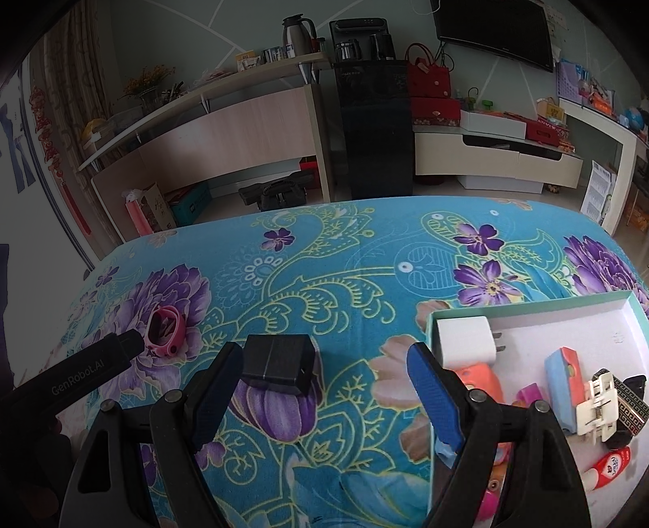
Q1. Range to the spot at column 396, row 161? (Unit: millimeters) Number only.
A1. 1055

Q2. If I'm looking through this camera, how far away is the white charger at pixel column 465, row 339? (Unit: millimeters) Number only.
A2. 150

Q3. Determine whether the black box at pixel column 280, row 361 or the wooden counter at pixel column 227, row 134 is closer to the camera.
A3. black box

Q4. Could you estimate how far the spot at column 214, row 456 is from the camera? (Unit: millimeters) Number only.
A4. 137

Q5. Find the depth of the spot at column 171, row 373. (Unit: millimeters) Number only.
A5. 193

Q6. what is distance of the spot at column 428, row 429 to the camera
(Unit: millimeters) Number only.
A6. 134

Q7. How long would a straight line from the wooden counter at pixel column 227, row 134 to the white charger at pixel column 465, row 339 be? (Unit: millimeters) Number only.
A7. 1437

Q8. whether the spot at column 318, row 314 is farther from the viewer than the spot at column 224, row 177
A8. no

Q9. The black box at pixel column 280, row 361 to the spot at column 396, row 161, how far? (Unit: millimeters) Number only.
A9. 1146

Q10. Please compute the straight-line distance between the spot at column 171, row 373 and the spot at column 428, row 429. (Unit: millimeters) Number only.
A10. 223

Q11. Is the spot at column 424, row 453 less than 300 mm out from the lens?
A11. yes

